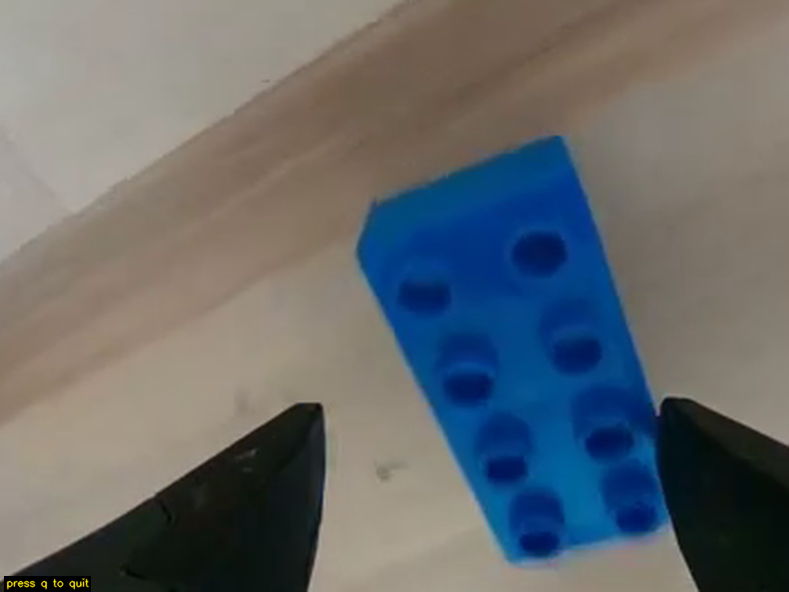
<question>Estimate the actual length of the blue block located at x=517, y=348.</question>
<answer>0.067 metres.</answer>
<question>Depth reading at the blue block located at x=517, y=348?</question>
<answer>0.107 metres.</answer>
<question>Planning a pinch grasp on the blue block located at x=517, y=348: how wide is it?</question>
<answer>0.032 metres.</answer>
